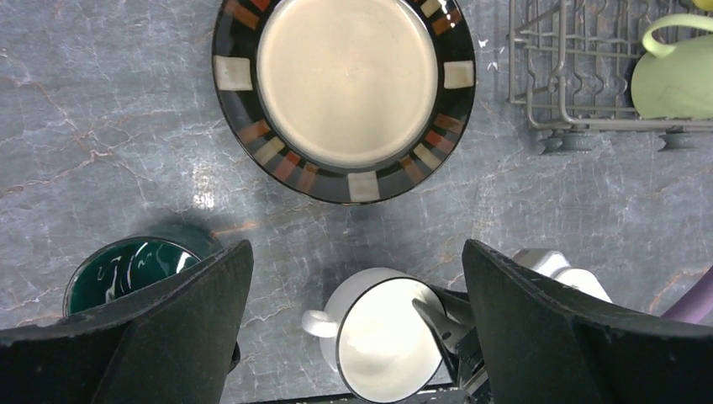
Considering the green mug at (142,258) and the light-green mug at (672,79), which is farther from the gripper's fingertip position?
The light-green mug

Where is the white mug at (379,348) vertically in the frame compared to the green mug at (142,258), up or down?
Down

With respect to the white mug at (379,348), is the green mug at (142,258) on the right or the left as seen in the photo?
Left

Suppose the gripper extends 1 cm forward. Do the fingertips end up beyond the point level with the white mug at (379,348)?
No

